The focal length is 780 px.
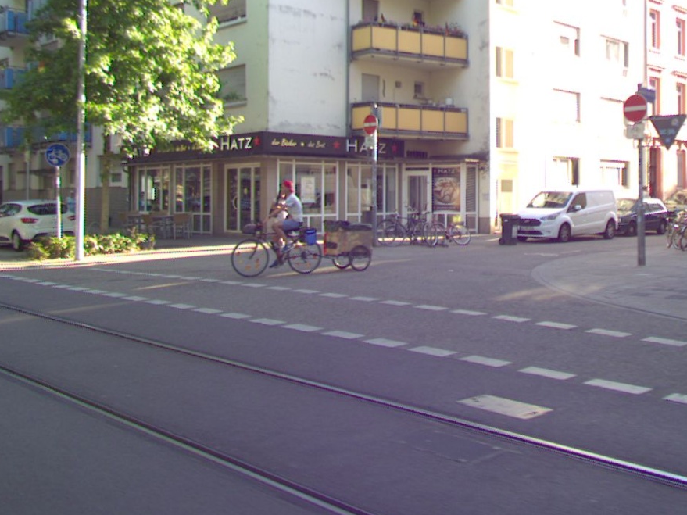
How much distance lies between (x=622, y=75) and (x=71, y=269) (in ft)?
84.5

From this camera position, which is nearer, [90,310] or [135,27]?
[90,310]

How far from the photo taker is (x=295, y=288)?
12633mm

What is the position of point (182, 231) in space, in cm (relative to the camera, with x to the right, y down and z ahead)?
(-578, -98, 3008)

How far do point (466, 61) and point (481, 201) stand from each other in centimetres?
517

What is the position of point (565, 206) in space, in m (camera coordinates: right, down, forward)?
(6.99, -1.51, 23.90)

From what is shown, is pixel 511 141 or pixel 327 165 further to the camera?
pixel 511 141

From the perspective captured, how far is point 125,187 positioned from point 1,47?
1502cm

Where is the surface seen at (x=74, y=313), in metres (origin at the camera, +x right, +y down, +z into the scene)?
(-3.40, 0.67, 10.87)

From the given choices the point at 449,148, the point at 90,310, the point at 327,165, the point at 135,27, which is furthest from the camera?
the point at 449,148

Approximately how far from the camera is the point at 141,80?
21.3m

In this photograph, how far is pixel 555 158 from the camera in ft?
102

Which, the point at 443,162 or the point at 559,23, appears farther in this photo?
the point at 559,23

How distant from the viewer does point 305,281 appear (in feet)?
45.2

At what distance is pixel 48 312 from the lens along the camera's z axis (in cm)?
1112

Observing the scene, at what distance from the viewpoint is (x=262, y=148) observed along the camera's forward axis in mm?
25158

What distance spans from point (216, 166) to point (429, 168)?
24.8 ft

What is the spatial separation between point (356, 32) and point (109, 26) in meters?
8.77

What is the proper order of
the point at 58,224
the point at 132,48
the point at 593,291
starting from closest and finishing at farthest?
1. the point at 593,291
2. the point at 132,48
3. the point at 58,224

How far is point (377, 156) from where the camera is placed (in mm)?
28563

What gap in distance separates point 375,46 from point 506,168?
7.01 metres

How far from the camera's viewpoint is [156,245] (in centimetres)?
2575

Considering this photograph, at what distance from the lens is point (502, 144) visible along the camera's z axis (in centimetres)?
2958
